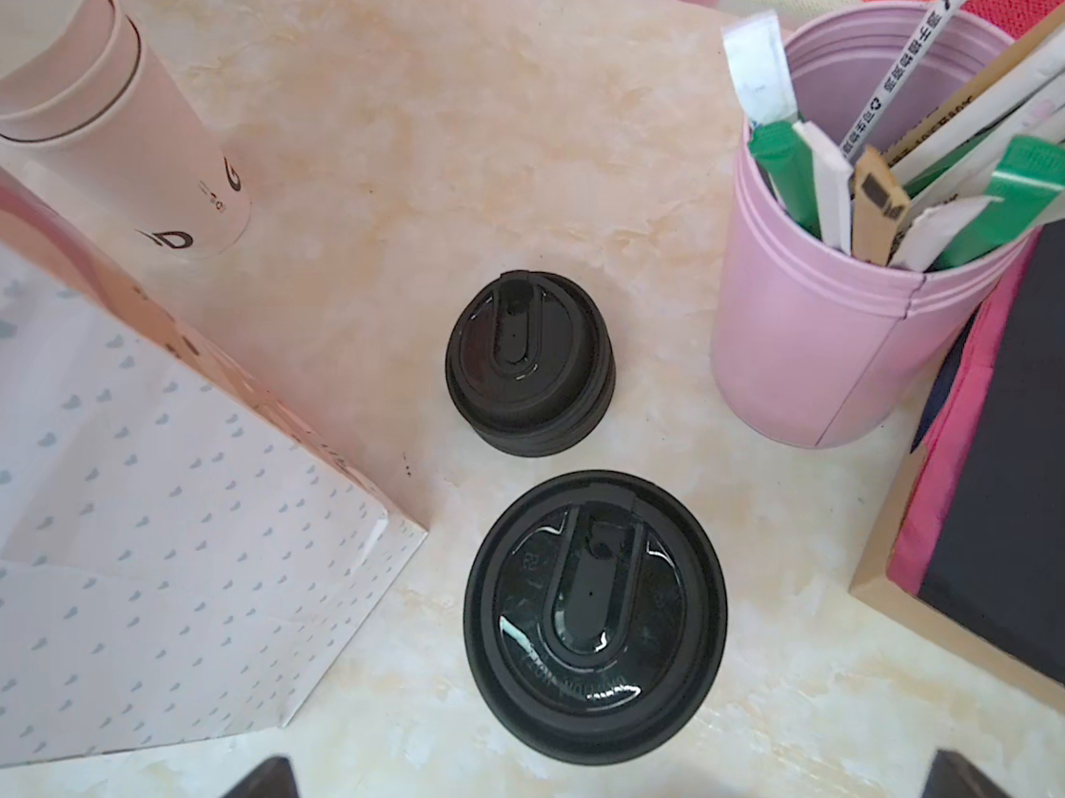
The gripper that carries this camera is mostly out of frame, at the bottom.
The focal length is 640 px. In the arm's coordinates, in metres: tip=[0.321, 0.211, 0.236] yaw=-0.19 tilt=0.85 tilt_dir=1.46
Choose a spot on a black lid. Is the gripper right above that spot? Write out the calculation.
Black lid: pixel (595, 588)
Going straight down, the gripper lands at: (635, 740)
Gap right in the picture ≈ -0.011 m
Gap up in the picture ≈ 0.042 m
Picture right, in the arm's axes = (cos(yaw), sin(yaw)) = (cos(-0.19), sin(-0.19)) = (0.982, -0.189)
Picture up, in the arm's axes = (-sin(yaw), cos(yaw)) = (0.189, 0.982)
Move = gap right × picture right + gap up × picture up = -0.011 × (0.982, -0.189) + 0.042 × (0.189, 0.982) = (-0.003, 0.043) m
New position = tip + move = (0.321, 0.211) + (-0.003, 0.043) = (0.318, 0.254) m
Length of the move = √((-0.003)² + 0.043²) = 0.043 m
Lined up (within 0.02 m)? 0.043 ≥ 0.02, so no
